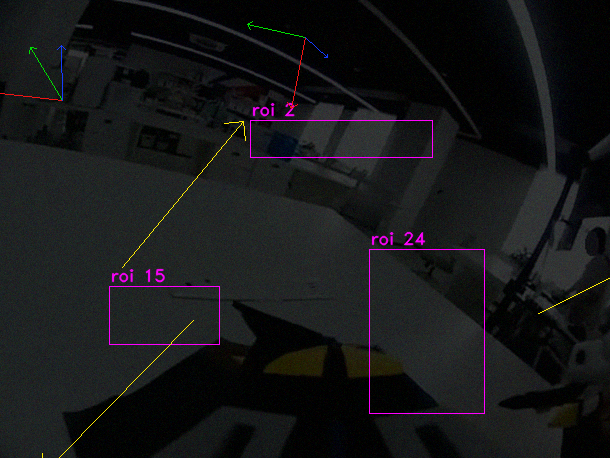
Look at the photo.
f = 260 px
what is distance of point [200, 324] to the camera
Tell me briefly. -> Looks like 0.29 m.
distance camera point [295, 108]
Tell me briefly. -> Roughly 6.00 m.
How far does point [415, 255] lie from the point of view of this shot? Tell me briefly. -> That's 4.28 m.
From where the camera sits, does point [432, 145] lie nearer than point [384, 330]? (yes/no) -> No
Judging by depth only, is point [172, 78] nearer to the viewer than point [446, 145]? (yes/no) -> No
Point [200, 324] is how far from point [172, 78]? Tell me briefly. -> Around 6.80 m.
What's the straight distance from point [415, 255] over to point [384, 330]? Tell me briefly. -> Approximately 4.25 m.
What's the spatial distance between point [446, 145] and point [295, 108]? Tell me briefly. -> ~3.68 m
